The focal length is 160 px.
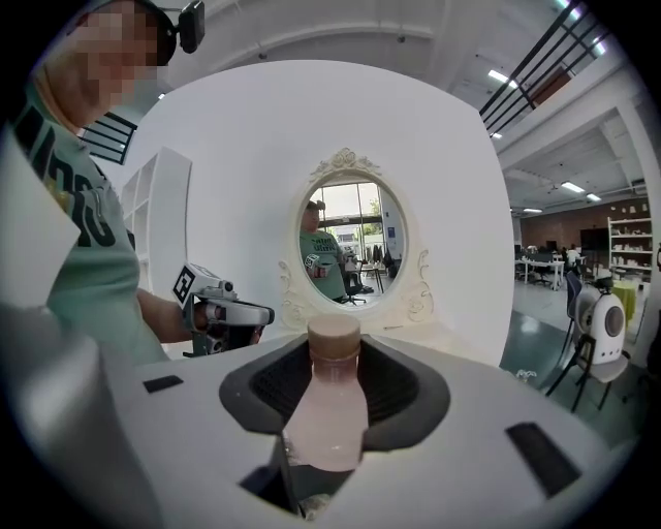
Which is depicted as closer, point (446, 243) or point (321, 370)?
point (321, 370)

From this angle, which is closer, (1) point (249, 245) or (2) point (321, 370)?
(2) point (321, 370)

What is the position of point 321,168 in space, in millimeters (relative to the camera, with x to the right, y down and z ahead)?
(-44, -392, 605)

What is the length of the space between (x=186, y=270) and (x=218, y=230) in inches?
25.54

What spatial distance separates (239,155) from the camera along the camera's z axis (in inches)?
26.72

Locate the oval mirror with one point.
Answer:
(347, 242)

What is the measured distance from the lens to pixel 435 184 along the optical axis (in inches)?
22.03

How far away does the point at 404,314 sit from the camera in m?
0.61

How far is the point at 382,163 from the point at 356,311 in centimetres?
63.2

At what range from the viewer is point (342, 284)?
0.68 metres

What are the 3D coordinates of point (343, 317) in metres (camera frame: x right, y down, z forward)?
(0.008, 0.038, 0.101)

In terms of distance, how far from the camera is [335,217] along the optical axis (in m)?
0.68

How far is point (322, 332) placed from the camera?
8.9 cm

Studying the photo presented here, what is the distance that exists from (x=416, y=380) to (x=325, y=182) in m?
0.72

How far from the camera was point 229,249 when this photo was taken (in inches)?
28.01

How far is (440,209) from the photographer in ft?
1.85

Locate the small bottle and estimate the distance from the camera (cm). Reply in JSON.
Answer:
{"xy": [333, 362], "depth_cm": 8.7}

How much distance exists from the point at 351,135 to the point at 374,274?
0.63m
